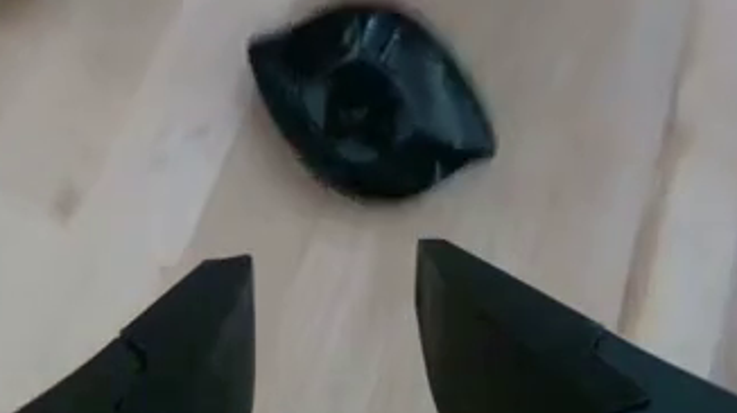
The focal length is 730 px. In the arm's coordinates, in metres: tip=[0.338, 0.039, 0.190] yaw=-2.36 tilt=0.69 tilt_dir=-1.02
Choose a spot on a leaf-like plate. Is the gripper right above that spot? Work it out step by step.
Leaf-like plate: at (369, 98)
Where the gripper would land: (199, 337)
Gap right in the picture ≈ 0.065 m
Gap up in the picture ≈ 0.095 m
Picture right, in the arm's axes = (cos(yaw), sin(yaw)) = (cos(-2.36), sin(-2.36)) = (-0.710, -0.704)
Picture up, in the arm's axes = (-sin(yaw), cos(yaw)) = (0.704, -0.710)
Move = gap right × picture right + gap up × picture up = 0.065 × (-0.710, -0.704) + 0.095 × (0.704, -0.710) = (0.021, -0.113) m
Target = tip + move = (0.338, 0.039) + (0.021, -0.113) = (0.359, -0.074) m
Length of the move = √(0.021² + (-0.113)²) = 0.115 m
Lined up (within 0.02 m)? 0.115 ≥ 0.02, so no
